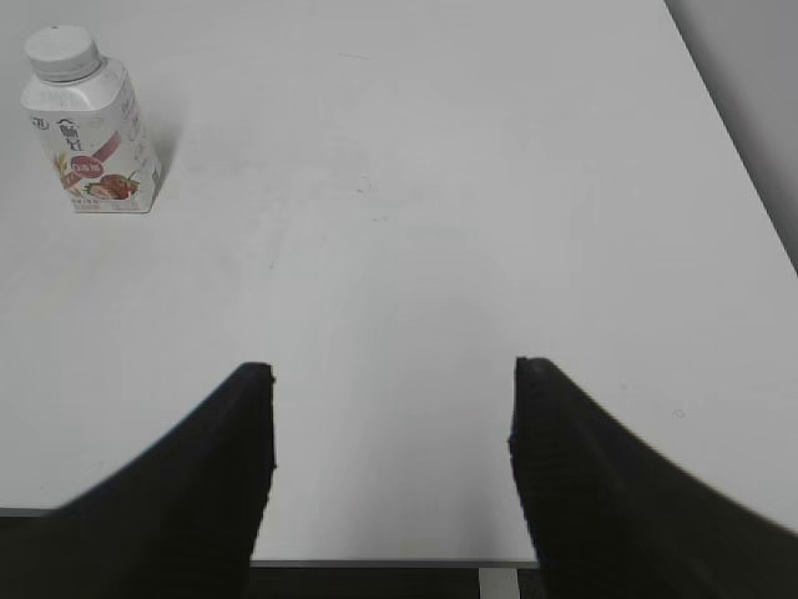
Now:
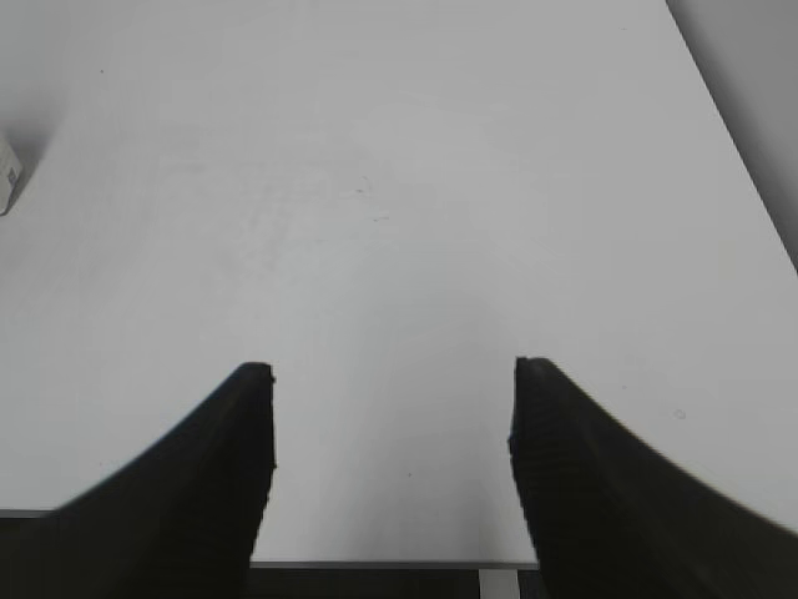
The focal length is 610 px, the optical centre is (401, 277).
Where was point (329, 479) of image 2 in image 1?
[330, 479]
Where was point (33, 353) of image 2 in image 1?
[35, 353]
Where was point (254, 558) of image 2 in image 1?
[255, 557]
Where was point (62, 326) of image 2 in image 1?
[65, 326]
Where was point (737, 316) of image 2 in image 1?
[736, 317]
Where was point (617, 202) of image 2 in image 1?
[618, 204]
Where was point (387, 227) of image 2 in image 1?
[388, 228]
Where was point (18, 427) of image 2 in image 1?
[20, 426]
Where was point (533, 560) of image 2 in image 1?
[532, 559]
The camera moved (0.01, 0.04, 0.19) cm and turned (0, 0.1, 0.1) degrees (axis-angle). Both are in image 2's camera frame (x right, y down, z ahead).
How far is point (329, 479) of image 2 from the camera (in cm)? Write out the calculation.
In image 1: (330, 479)
Lens distortion: small
Corrected for the turn = (330, 479) rotated by (0, -0.1, -0.1) degrees = (329, 479)
Parallax in x = 329 - 329 = 0 px, too small to triangulate
Estimated depth ≈ 34.4 cm
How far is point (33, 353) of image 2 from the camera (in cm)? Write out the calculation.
In image 1: (35, 353)
Lens distortion: small
Corrected for the turn = (35, 353) rotated by (0, -0.1, -0.1) degrees = (34, 354)
Parallax in x = 34 - 33 = 1 px, too small to triangulate
Estimated depth ≈ 38.1 cm
